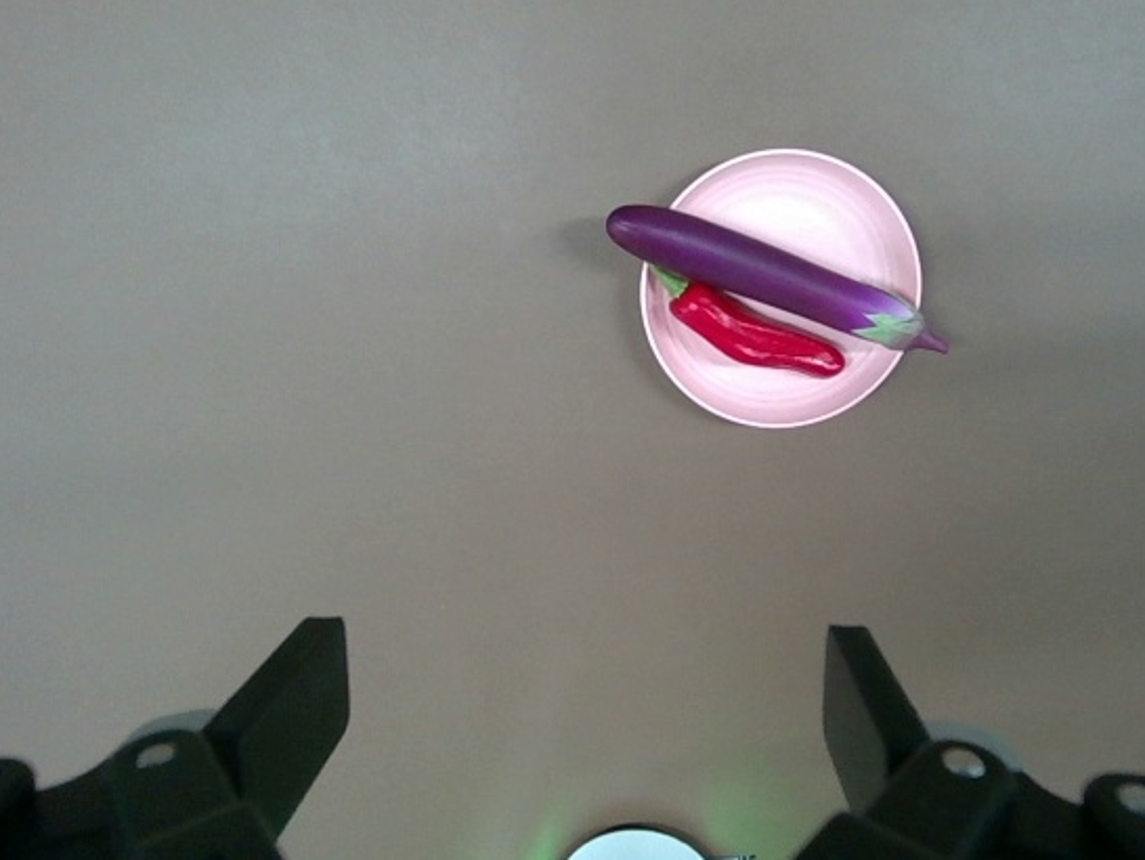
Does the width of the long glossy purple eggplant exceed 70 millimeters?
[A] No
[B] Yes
[A] No
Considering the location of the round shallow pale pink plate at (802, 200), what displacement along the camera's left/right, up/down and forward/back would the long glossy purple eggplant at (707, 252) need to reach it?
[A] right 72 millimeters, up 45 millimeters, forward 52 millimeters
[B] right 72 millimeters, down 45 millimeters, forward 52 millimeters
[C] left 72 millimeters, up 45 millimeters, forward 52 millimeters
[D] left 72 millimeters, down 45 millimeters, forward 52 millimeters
[A] right 72 millimeters, up 45 millimeters, forward 52 millimeters
